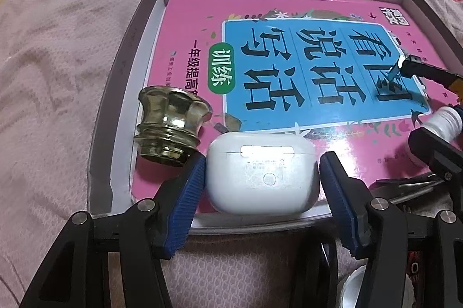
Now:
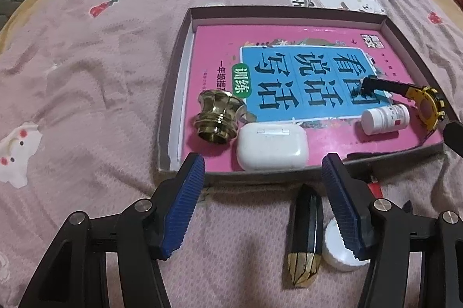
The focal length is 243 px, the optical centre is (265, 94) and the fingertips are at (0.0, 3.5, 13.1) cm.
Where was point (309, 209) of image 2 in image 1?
[317, 272]
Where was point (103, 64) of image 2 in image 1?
[50, 54]
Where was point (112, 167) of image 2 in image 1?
[45, 198]
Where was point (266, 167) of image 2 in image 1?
[252, 208]
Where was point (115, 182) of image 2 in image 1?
[52, 216]
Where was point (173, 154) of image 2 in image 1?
[119, 183]
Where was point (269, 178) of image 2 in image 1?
[256, 225]
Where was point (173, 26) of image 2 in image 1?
out of view
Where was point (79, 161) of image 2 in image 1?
[16, 185]
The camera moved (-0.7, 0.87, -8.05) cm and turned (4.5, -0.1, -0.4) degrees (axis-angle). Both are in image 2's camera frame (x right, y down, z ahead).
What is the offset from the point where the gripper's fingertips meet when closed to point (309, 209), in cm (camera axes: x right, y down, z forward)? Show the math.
In image 1: (317, 272)
Lens distortion: too large to triangulate
Estimated depth ≈ 17.7 cm
Right of the camera ≈ 3.5 cm
Down from the camera ≈ 9.2 cm
Offset = (right, down, depth) − fingertips = (3.5, 9.2, 17.7) − (0.0, 3.5, 13.1) = (3.5, 5.7, 4.6) cm
Between the fingers? no
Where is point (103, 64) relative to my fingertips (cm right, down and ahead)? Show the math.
In image 1: (50, 54)
Lens distortion: too large to triangulate
Estimated depth ≈ 24.2 cm
Right of the camera ≈ -19.4 cm
Down from the camera ≈ -3.6 cm
Offset = (right, down, depth) − fingertips = (-19.4, -3.6, 24.2) − (0.0, 3.5, 13.1) = (-19.4, -7.1, 11.1) cm
Between the fingers? no
